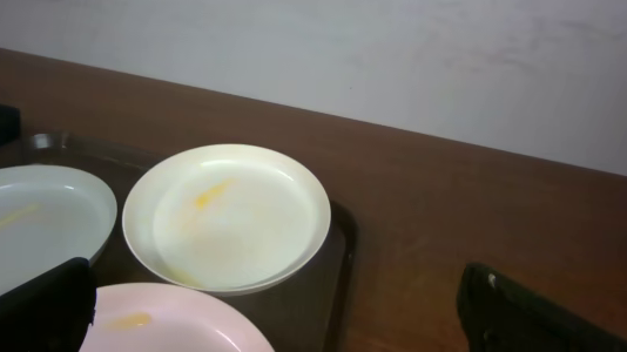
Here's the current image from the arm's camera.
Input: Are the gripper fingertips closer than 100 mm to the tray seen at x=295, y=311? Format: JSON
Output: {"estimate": false}
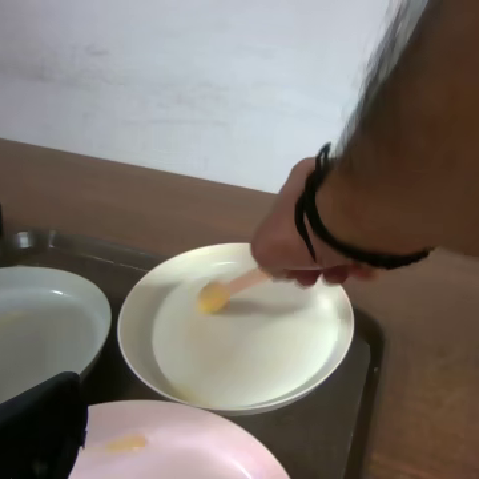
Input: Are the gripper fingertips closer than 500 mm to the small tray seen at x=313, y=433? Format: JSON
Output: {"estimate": true}
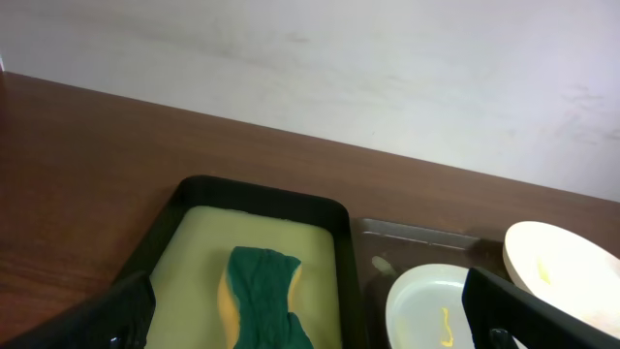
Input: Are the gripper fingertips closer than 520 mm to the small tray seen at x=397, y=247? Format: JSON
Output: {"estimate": true}
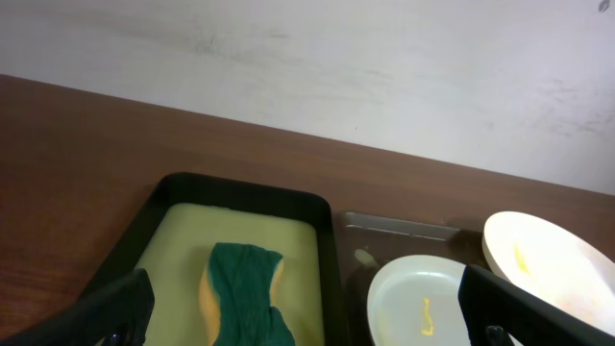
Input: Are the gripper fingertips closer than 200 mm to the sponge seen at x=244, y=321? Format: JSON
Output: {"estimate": true}
